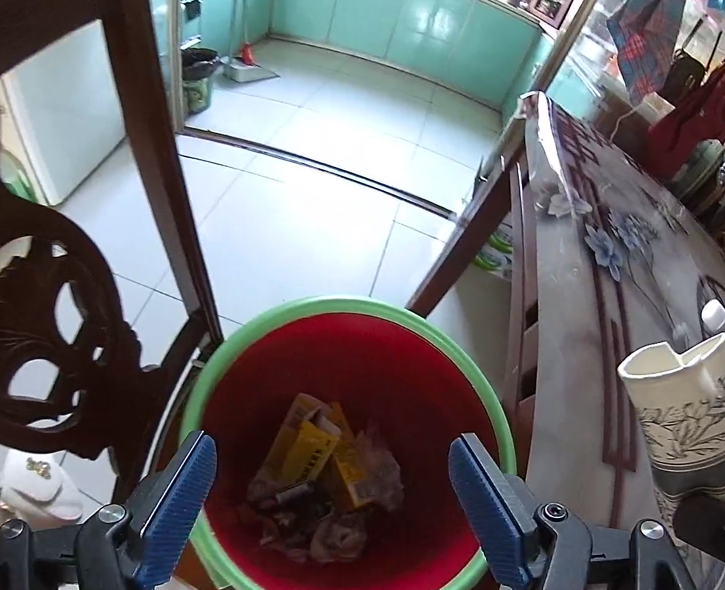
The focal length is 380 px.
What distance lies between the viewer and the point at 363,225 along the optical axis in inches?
50.37

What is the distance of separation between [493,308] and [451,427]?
3.194ft

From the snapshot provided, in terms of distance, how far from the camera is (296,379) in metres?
0.374

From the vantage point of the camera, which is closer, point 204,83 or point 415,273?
point 415,273

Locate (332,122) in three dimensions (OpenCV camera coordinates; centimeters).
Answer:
(-12.6, -80.0, 161.5)

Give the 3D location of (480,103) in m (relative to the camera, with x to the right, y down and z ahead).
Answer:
(0.812, -1.305, 2.242)

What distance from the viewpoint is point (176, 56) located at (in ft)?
3.608

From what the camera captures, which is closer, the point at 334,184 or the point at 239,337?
the point at 239,337

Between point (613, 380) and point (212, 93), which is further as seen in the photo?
point (212, 93)

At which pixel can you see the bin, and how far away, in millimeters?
[344, 568], 302 millimeters

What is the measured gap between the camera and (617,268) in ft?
1.014

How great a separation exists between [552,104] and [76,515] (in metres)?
0.829

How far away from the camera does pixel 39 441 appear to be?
17.8 cm

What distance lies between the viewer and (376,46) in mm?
2117

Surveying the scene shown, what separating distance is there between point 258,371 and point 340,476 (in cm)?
16.4

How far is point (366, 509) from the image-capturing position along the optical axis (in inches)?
14.35

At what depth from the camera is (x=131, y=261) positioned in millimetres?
987

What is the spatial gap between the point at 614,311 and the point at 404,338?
0.187 metres
